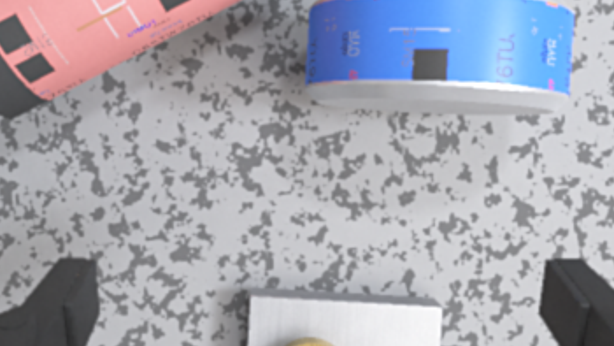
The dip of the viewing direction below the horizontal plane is 87°.
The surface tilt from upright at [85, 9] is 61°.
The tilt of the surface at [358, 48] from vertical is 47°.
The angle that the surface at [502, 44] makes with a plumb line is 75°.
